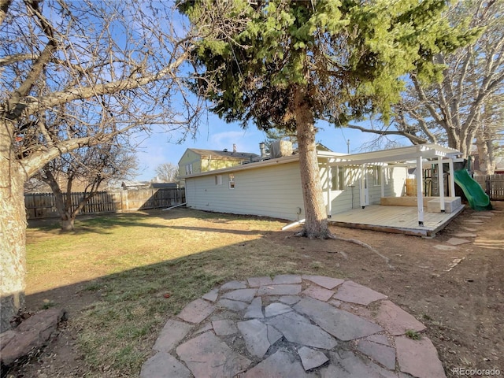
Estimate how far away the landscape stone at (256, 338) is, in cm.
201.3
